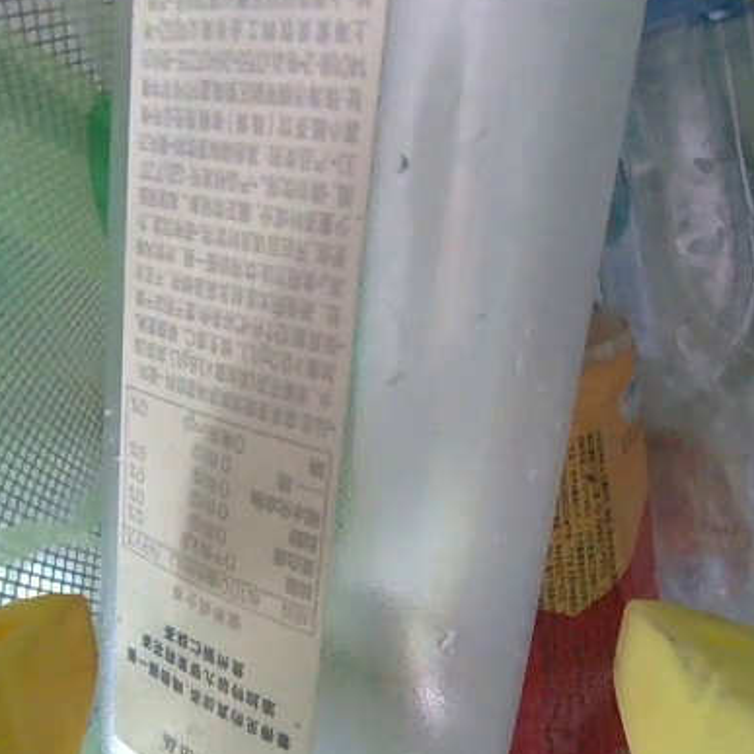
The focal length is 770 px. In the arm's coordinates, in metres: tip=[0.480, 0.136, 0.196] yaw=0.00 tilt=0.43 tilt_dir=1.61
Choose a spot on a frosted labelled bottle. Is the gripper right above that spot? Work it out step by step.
Frosted labelled bottle: pixel (357, 263)
Going straight down, the gripper lands at: (357, 634)
Gap right in the image ≈ 0.000 m
Gap up in the image ≈ 0.043 m
Image right, in the arm's axes = (cos(yaw), sin(yaw)) = (cos(0.00), sin(0.00)) = (1.000, 0.000)
Image up, in the arm's axes = (-sin(yaw), cos(yaw)) = (0.000, 1.000)
Move = gap right × image right + gap up × image up = 0.000 × (1.000, 0.000) + 0.043 × (0.000, 1.000) = (0.000, 0.043) m
Goal = tip + move = (0.480, 0.136) + (0.000, 0.043) = (0.480, 0.179) m
Length of the move = √(0.000² + 0.043²) = 0.043 m
Lined up (within 0.02 m)? 0.043 ≥ 0.02, so no
